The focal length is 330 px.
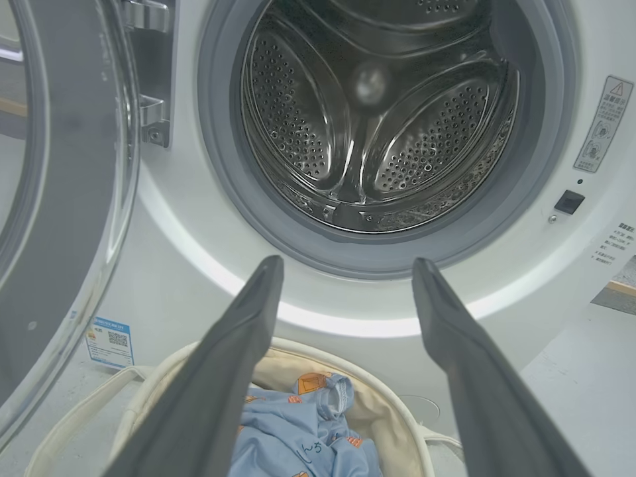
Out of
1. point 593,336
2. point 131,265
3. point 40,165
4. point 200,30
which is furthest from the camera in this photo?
point 593,336

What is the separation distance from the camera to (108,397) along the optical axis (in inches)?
13.73

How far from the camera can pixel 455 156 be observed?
563 mm

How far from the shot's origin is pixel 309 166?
619 mm

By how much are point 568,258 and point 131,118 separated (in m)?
0.401

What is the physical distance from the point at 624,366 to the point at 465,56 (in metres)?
0.929

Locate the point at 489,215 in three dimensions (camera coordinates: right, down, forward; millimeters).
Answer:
(167, -22, 300)

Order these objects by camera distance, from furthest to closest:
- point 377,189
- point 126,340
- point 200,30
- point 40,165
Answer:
point 377,189 → point 126,340 → point 200,30 → point 40,165

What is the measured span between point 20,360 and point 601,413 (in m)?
0.970

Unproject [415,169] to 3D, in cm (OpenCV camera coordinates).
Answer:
(18.0, -12.9, 58.7)

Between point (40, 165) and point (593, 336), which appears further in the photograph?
point (593, 336)

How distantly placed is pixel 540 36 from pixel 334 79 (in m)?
0.364

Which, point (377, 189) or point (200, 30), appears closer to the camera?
point (200, 30)

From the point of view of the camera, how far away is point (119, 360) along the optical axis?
46.2 centimetres

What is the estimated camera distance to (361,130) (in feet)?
1.854

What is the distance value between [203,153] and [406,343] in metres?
0.301

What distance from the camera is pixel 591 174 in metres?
0.262

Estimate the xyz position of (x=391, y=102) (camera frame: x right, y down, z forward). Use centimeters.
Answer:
(12.4, -23.1, 53.3)

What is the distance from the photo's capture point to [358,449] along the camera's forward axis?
1.006 feet

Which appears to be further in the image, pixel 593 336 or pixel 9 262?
pixel 593 336

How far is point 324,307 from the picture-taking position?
1.268ft

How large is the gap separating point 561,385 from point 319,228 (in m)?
0.733

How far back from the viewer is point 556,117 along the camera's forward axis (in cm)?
23.9
